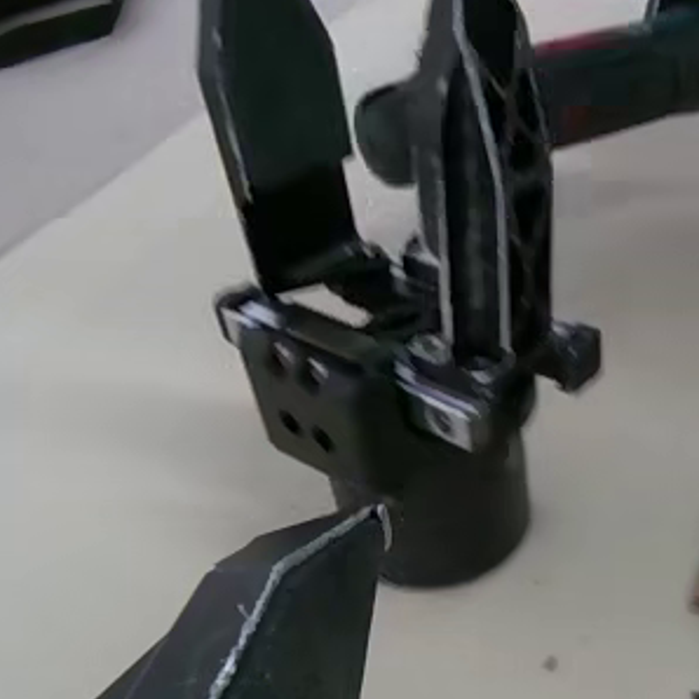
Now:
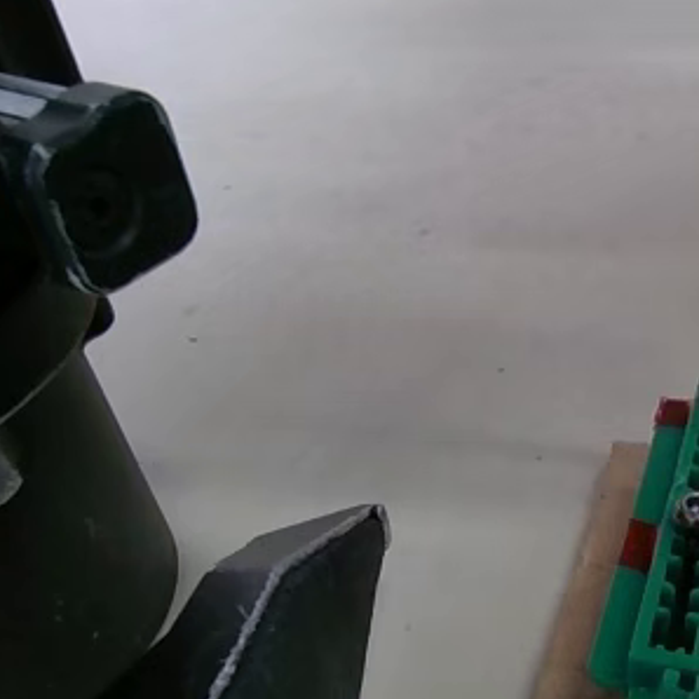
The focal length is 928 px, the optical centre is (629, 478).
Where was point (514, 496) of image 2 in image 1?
[693, 489]
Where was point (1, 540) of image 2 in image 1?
[501, 481]
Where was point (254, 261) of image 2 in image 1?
hidden
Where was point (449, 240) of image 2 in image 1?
[658, 348]
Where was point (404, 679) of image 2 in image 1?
[642, 562]
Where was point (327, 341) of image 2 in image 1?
[595, 402]
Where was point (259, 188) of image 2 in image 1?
hidden
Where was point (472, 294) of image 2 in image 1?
[671, 382]
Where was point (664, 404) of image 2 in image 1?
out of view
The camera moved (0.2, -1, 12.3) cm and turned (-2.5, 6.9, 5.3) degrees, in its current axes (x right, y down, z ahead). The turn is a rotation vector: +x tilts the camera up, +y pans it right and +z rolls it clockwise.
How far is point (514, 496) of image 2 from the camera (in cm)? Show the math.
In image 1: (693, 489)
Lens distortion: small
Without the rotation = (693, 489) rotated by (2.5, -6.9, -5.3) degrees = (580, 448)
Disparity in x = 580 - 514 = 66 px
Pixels from centre = 580 - 629 = -49 px
Depth = (focal length * move right - pixels from centre * move ahead) / disparity = (928 * 0.2 - (-49) * 12.3) / 66 = (185.6 - (-602.7)) / 66 = 788.3 / 66 = 11.9 cm
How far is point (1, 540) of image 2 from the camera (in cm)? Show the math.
In image 1: (501, 481)
Lens distortion: too large to triangulate
Depth ~ 8.1 cm
